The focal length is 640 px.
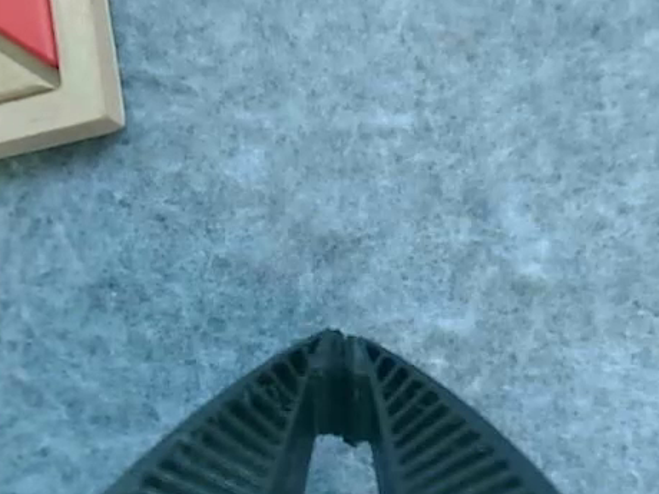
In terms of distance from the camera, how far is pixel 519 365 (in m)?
0.13

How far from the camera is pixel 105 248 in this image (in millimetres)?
151

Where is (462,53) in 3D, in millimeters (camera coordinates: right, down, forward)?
(30, -44, 143)

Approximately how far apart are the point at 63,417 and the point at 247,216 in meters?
0.06

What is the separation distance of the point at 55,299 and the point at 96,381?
2.1 centimetres

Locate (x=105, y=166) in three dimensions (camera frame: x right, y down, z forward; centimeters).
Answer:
(-5.1, -1.9, 15.3)

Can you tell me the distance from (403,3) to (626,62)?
0.170 feet

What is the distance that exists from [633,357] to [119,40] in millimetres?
135

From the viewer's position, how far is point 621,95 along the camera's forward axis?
0.445 ft

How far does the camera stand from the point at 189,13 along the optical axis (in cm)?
15.5

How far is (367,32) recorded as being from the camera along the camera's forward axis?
147 millimetres

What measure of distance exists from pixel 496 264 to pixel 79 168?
0.319 feet

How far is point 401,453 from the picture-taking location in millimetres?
95

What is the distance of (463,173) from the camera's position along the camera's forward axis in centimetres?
14.0

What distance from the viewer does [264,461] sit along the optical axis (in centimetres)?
9.4

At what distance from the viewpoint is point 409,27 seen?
14.6cm

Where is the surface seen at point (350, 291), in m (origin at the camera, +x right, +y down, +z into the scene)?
(0.005, 0.010, 0.141)
